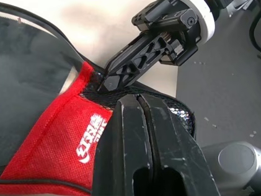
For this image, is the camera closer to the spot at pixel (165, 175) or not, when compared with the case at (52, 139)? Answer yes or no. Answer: Yes
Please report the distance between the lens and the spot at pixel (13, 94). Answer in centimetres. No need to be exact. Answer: 20 centimetres
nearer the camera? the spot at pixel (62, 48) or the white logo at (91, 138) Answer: The white logo at (91, 138)
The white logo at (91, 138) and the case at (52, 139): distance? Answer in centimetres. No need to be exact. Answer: 3 centimetres
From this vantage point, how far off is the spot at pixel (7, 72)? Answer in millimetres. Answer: 211 millimetres
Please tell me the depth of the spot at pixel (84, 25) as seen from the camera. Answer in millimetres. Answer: 326 millimetres
